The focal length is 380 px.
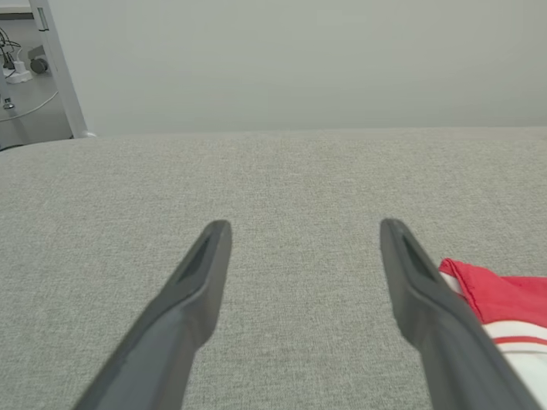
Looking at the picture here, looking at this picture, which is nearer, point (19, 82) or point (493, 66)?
point (493, 66)

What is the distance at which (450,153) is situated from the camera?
402 mm

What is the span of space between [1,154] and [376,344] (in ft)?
1.542

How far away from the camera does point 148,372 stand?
66mm

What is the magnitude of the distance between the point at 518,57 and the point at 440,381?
0.763 meters

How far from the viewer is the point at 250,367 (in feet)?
0.699

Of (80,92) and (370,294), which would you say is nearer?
(370,294)

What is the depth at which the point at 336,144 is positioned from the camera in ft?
1.401

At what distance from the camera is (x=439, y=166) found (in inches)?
14.95

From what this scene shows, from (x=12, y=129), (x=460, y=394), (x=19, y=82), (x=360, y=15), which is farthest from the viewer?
(x=19, y=82)

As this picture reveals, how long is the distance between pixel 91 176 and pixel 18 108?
1.417 metres

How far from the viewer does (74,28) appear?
60.9 centimetres

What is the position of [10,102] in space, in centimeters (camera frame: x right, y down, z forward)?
(-102.7, -40.1, 148.6)

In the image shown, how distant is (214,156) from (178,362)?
345mm

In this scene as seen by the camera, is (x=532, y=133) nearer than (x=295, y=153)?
No

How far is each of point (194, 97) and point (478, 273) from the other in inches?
22.35

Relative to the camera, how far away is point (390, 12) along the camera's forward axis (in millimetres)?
597

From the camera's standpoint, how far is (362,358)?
0.216 m

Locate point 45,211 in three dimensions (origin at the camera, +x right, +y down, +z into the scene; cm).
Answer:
(-19.7, 0.5, 33.1)

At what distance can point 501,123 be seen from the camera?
723 millimetres

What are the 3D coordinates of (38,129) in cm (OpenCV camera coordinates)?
(-82.1, -26.7, 133.2)

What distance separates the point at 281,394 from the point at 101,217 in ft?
0.688

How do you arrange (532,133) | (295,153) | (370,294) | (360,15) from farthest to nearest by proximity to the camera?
(360,15)
(532,133)
(295,153)
(370,294)
